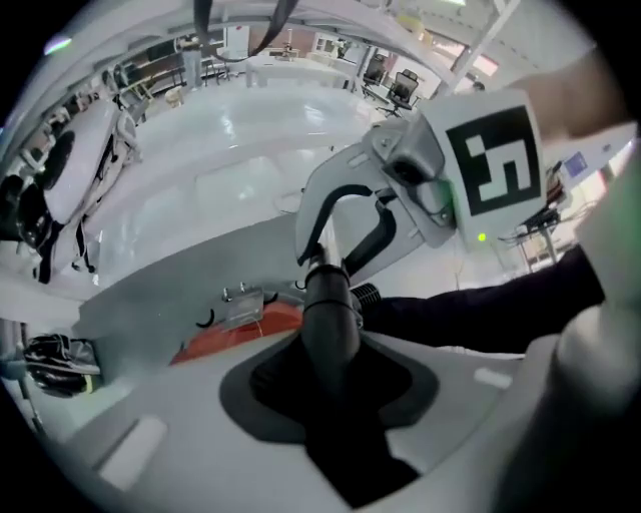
depth of point (350, 225): 75.9 cm
depth of the black handle tube at pixel (330, 322): 9.2 cm
depth of point (342, 220): 75.9 cm
